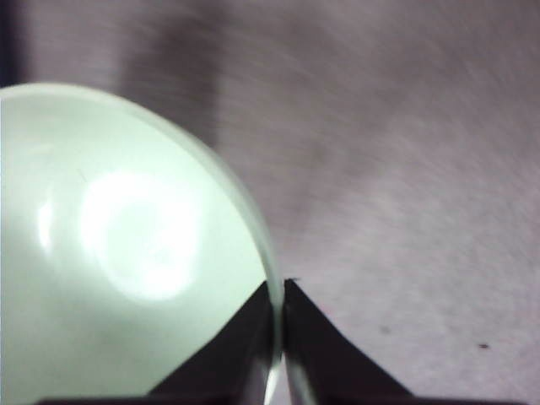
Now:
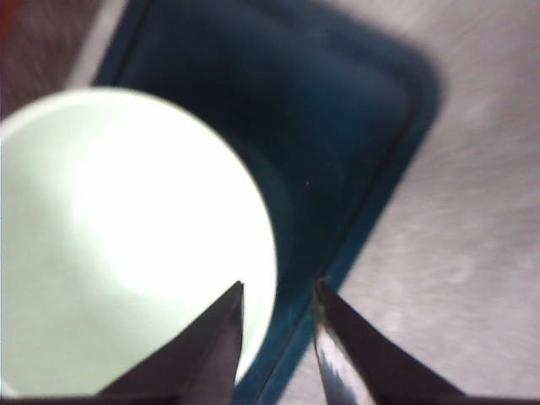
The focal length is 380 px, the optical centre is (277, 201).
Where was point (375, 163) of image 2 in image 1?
out of view
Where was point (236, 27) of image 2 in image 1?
out of view
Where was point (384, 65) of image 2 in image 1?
out of view
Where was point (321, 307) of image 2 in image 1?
on the gripper
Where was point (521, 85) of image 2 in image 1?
out of view
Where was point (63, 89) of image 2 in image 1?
out of view
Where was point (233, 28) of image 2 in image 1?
out of view
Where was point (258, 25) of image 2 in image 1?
out of view
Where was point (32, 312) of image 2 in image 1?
out of view
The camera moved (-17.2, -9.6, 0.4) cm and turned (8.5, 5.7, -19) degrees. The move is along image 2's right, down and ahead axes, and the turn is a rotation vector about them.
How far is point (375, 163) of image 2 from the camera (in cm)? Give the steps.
Match in image 1: out of view, so can't triangulate
Estimated depth ≈ 18.6 cm
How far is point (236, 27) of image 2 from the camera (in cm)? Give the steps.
Match in image 1: out of view, so can't triangulate
Estimated depth ≈ 18.6 cm
